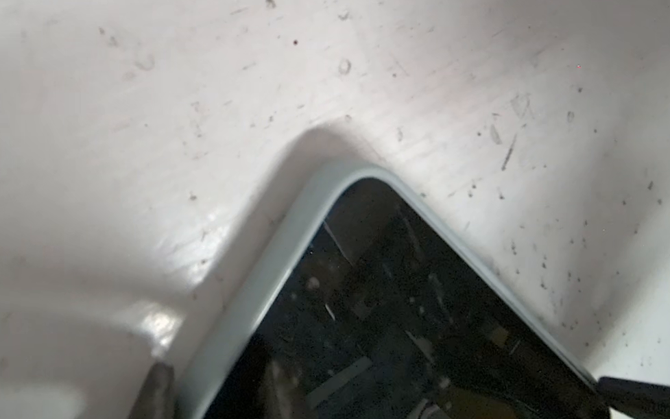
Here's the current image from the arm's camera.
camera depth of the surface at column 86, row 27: 2.8 in
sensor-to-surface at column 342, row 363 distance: 4.7 in
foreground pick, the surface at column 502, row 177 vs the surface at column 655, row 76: The surface at column 502, row 177
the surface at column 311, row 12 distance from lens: 3.9 in
